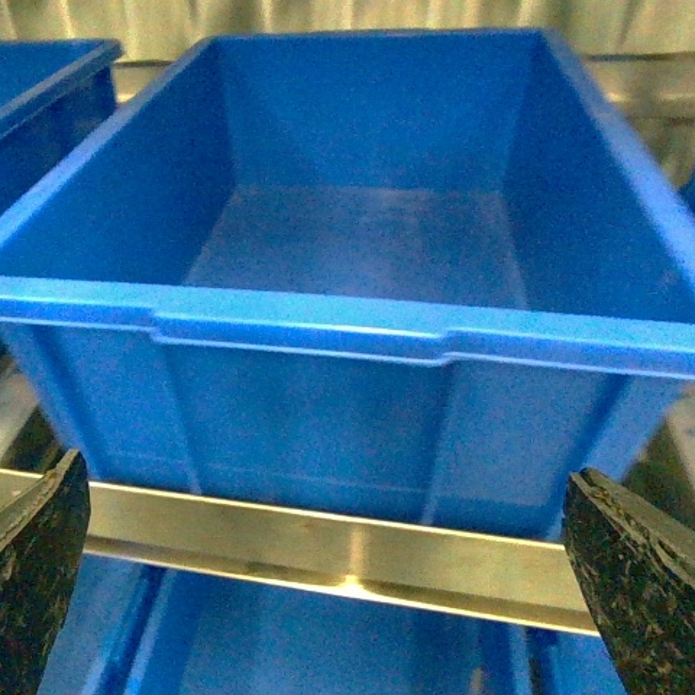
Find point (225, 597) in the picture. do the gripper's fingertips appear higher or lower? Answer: Higher.
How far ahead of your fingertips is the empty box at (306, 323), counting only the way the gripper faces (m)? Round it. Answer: 0.12 m.
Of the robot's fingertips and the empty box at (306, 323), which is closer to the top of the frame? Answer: The empty box at (306, 323).
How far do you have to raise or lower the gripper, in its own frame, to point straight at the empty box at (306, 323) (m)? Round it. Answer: Down: 0.03 m.
